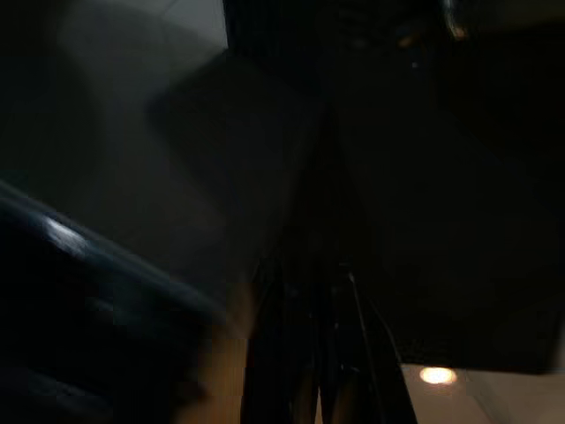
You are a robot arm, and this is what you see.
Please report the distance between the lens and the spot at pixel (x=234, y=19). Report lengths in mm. 830 mm
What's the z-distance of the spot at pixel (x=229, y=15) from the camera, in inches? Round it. 33 in
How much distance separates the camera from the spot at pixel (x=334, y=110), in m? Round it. 0.86 m
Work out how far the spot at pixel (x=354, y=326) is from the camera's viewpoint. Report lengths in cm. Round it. 7 cm
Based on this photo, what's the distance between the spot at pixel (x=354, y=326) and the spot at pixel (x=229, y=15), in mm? 913 mm
